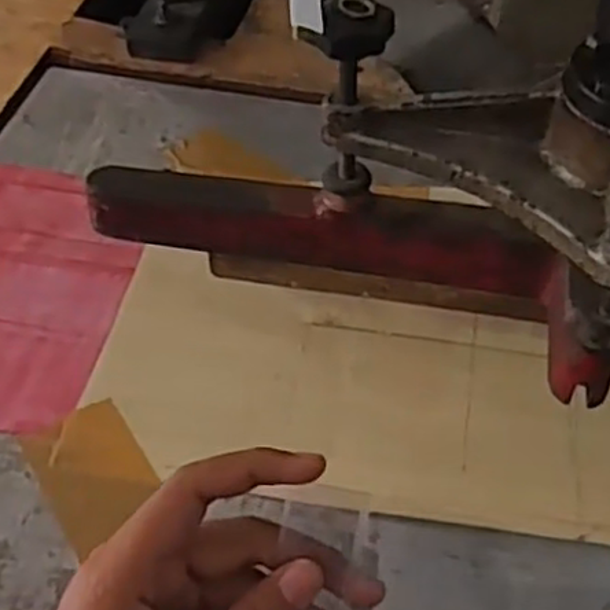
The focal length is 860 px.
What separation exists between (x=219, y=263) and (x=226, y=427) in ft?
0.287

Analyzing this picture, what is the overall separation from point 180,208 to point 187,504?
6.70 inches

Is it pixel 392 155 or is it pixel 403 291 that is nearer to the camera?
pixel 392 155

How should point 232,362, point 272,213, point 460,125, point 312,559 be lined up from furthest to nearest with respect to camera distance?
point 232,362 > point 272,213 > point 460,125 > point 312,559

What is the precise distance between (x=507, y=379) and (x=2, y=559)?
26.2 centimetres

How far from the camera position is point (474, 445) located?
0.431 meters

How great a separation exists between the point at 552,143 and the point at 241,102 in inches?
12.88

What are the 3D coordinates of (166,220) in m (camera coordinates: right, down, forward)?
(-0.068, -0.042, 0.434)

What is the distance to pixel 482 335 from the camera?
479 mm

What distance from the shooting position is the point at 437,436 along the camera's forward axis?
0.435m

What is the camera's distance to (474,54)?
1.374ft

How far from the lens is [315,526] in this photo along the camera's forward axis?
0.406 metres

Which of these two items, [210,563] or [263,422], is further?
[263,422]

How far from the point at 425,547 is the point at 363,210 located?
159 millimetres

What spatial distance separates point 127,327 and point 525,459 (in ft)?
0.738

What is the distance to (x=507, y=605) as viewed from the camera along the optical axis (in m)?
0.376

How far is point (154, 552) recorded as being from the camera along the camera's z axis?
0.306 meters

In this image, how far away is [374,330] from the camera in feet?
1.571

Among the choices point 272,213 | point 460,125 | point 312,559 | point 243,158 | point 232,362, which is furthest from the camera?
point 243,158

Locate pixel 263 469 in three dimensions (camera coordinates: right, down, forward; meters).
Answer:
(-0.015, 0.059, 0.315)

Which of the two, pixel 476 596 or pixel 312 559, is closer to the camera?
pixel 312 559

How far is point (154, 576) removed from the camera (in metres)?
0.309

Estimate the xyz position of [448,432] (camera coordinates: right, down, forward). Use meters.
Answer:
(0.074, 0.065, 0.437)
